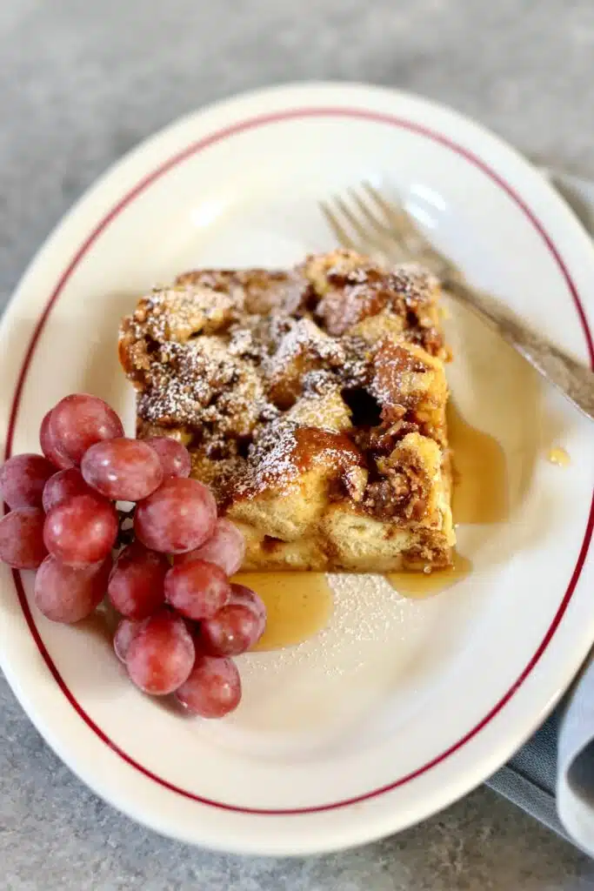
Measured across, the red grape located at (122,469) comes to 1.6 cm.
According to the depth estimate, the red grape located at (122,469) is 36.4 cm from the camera.
